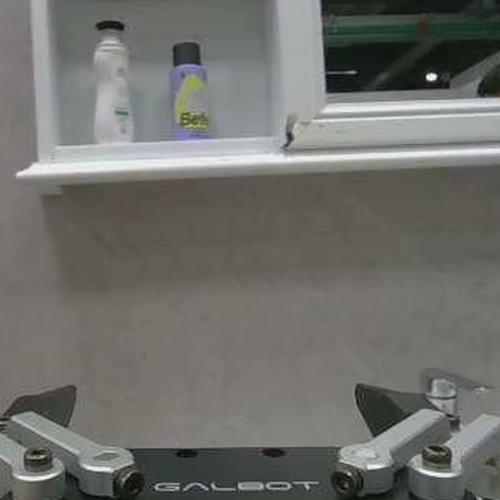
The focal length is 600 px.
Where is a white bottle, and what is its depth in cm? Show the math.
Position in the image: (111, 81)
Opposite edges: (111, 20), (113, 141)
Size in the image = sqrt((113 - 111)**2 + (141 - 20)**2) = 121 px
Actual size ~ 4.6 cm
Distance = focal length * actual size / size in the image = 600 * 4.6 / 121 = 22.8 cm
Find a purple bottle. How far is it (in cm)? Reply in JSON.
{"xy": [187, 93], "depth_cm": 22.8}
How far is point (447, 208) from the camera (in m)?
0.25
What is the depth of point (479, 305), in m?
0.25
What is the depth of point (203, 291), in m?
0.25
